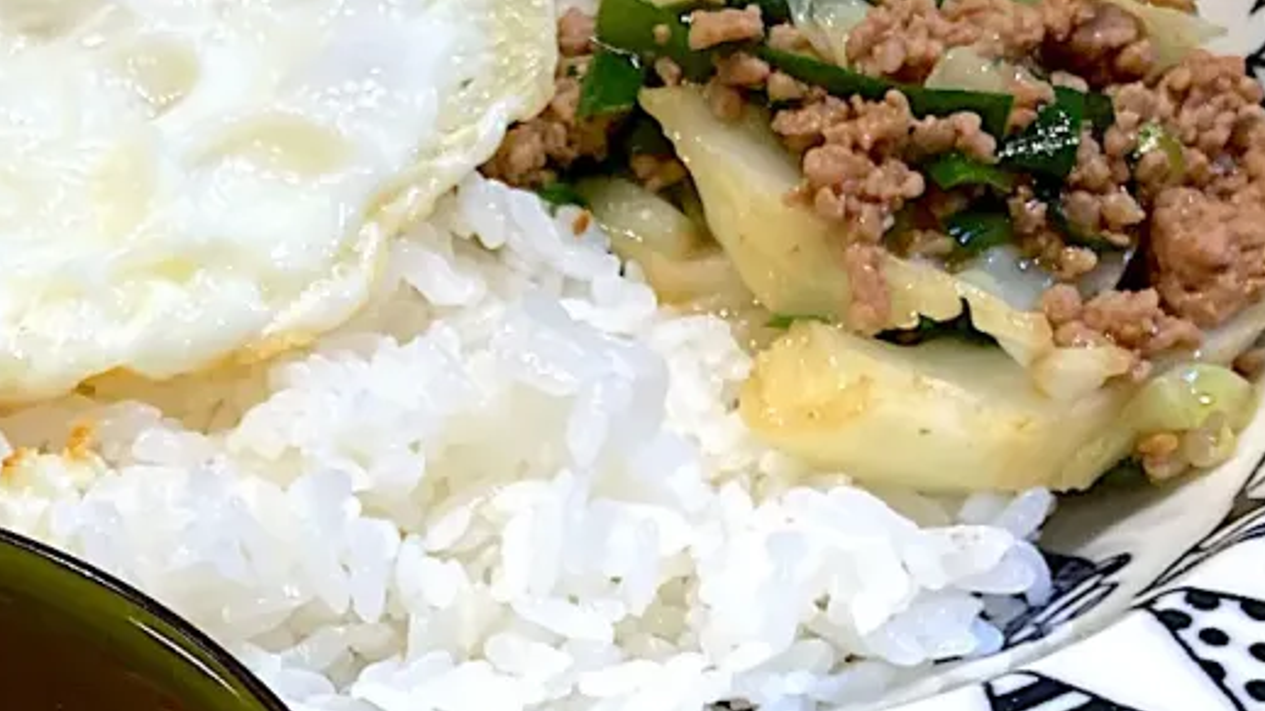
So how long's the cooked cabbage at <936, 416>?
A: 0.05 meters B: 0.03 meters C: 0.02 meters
A
